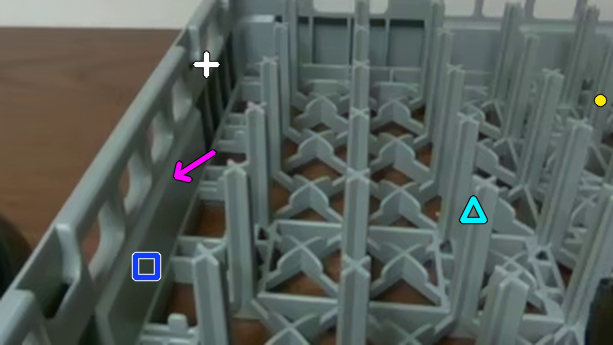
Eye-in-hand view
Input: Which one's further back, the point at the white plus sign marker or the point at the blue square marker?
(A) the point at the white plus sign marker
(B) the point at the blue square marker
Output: A
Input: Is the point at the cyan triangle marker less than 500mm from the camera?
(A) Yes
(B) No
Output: A
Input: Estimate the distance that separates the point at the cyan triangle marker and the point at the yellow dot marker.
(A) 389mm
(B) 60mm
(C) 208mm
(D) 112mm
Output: C
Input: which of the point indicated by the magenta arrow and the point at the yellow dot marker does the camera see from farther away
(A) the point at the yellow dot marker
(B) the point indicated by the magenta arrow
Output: A
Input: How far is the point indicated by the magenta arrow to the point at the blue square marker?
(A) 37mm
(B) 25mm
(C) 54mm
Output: C
